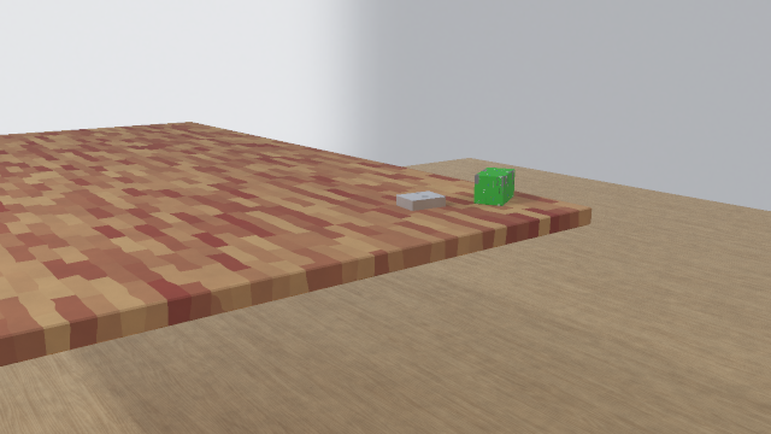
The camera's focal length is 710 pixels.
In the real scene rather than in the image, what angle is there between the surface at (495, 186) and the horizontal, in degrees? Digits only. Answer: 90
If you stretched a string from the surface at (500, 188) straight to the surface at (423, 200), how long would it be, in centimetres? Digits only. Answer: 13.3
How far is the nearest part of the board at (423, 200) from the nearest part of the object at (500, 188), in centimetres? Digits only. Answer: 5.3
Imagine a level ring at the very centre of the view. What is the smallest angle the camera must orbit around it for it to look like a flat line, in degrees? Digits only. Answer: 14
